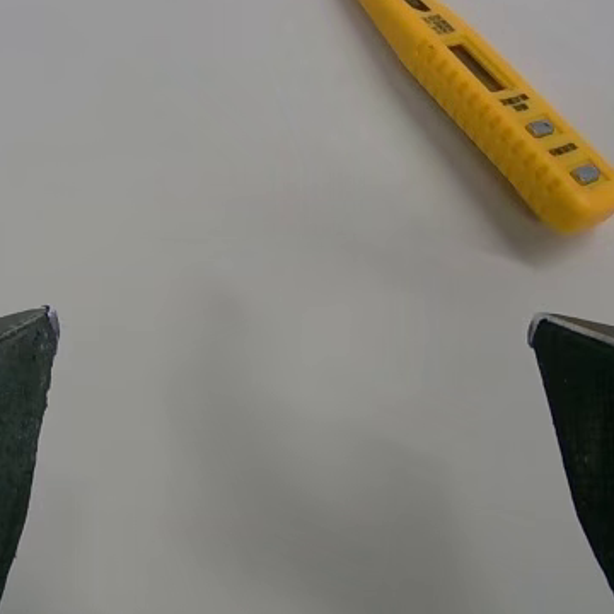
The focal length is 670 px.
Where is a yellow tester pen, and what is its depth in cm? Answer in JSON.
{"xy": [567, 183], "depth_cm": 14.1}
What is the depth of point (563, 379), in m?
0.09
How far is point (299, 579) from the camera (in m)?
0.12
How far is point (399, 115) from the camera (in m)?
0.17
